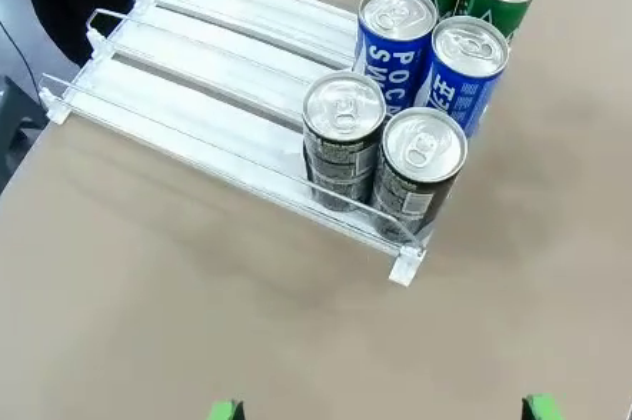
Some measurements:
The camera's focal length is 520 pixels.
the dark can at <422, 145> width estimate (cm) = 4.7
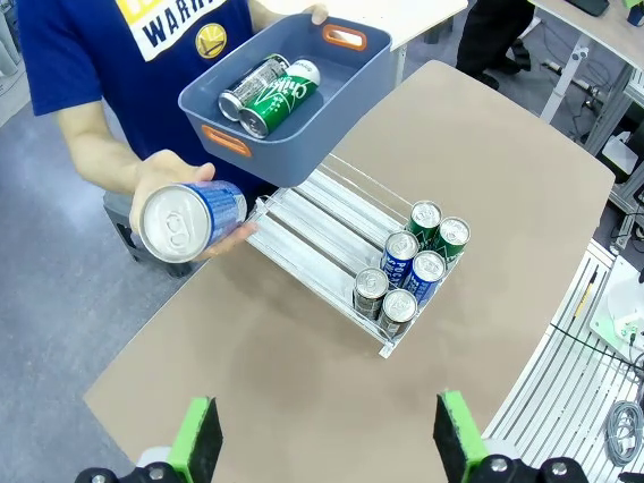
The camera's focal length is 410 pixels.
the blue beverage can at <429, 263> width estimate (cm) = 4.5
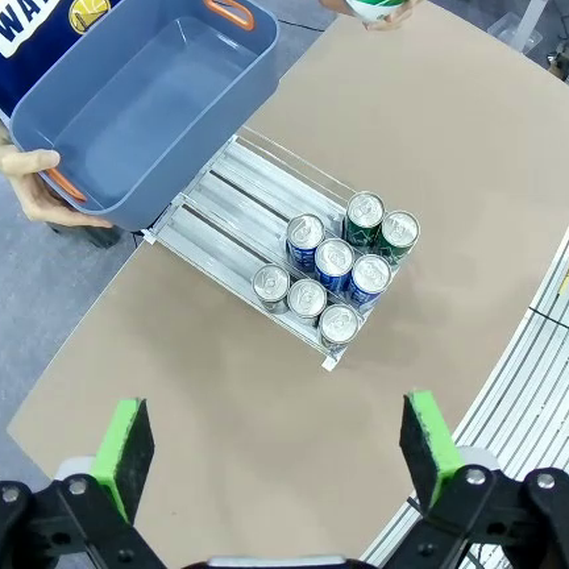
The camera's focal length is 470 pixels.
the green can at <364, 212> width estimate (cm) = 4.8
